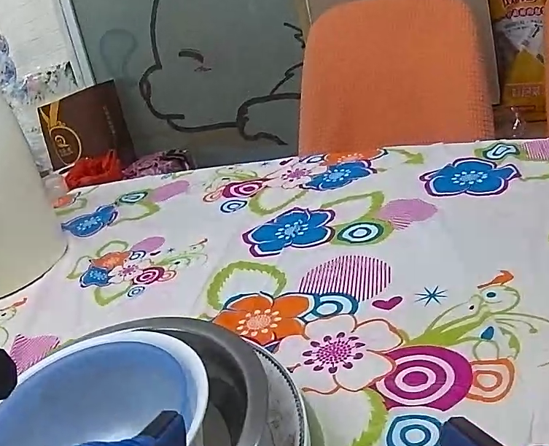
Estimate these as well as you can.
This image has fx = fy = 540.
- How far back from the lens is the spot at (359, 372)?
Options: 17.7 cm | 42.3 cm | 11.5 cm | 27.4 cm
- 27.4 cm
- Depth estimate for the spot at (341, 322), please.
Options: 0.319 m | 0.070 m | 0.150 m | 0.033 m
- 0.319 m
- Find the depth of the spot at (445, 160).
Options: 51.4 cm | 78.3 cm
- 51.4 cm
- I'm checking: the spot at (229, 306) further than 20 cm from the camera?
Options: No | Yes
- Yes
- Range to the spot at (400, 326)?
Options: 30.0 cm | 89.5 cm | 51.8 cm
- 30.0 cm
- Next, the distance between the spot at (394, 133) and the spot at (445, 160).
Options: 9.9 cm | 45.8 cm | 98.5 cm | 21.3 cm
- 45.8 cm
